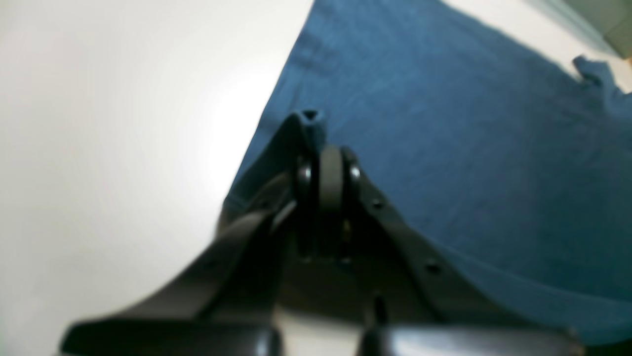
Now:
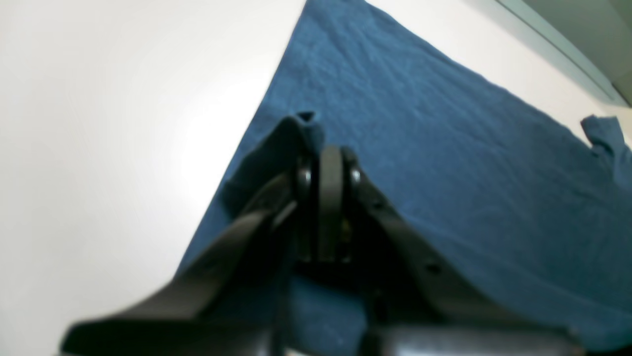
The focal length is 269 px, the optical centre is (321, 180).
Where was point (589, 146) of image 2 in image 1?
[581, 80]
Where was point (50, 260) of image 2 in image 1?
[166, 124]
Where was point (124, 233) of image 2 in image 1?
[209, 111]
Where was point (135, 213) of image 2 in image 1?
[215, 100]
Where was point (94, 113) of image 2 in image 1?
[178, 39]
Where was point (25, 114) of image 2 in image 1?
[135, 38]
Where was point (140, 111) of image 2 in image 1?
[209, 38]
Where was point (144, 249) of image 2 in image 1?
[224, 122]
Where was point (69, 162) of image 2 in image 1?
[168, 68]
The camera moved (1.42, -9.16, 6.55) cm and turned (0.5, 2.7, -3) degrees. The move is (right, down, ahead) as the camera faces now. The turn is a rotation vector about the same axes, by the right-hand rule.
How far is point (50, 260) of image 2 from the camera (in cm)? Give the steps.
In image 1: (166, 124)
Lens distortion: small
Without the rotation = (166, 124) rotated by (-0.5, -2.7, 3) degrees = (152, 116)
Parallax in y = 116 − 260 = -144 px
Pixels from centre = 116 − 180 = -64 px
Depth = (focal length × move down − pixels from centre × move ahead) / parallax = (269 × (-9.16) − (-64) × 6.55) / (-144) = (-2464.04 − (-419.2)) / (-144) = -2044.84 / (-144) = 14.2 cm
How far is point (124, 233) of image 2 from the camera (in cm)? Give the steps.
In image 1: (209, 111)
Lens distortion: small
Without the rotation = (209, 111) rotated by (-0.5, -2.7, 3) degrees = (198, 106)
Parallax in y = 106 − 233 = -127 px
Pixels from centre = 106 − 180 = -74 px
Depth = (focal length × move down − pixels from centre × move ahead) / parallax = (269 × (-9.16) − (-74) × 6.55) / (-127) = (-2464.04 − (-484.7)) / (-127) = -1979.34 / (-127) = 15.6 cm
